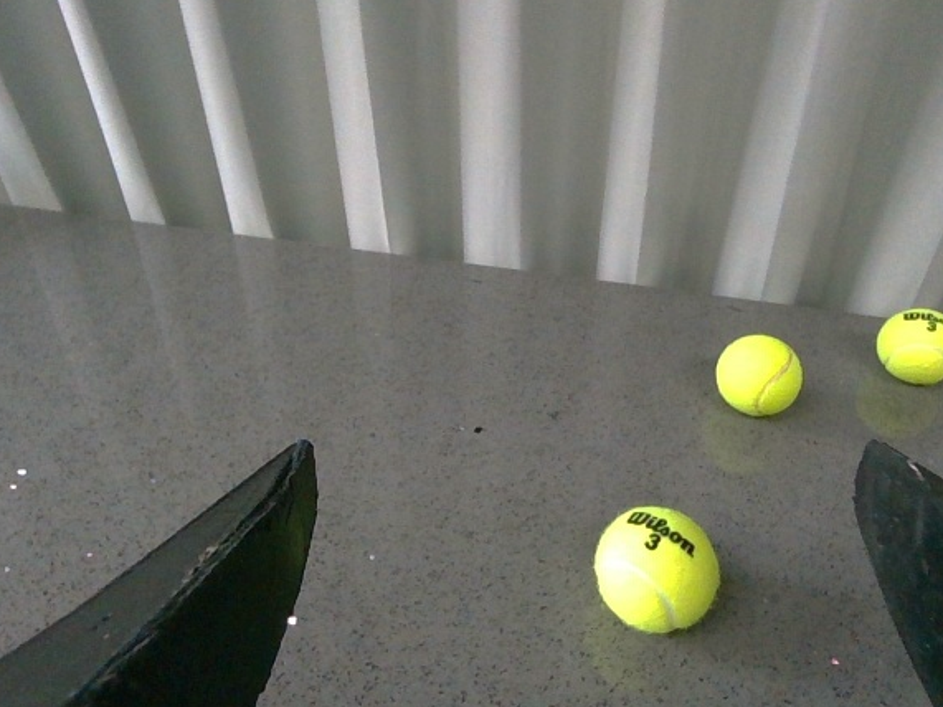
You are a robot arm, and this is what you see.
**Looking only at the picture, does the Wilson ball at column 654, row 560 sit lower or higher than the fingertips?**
Lower

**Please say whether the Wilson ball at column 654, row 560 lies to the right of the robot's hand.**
Yes

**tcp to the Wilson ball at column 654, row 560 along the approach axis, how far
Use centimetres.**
Approx. 16.8 cm

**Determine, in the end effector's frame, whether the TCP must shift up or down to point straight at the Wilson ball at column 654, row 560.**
Down

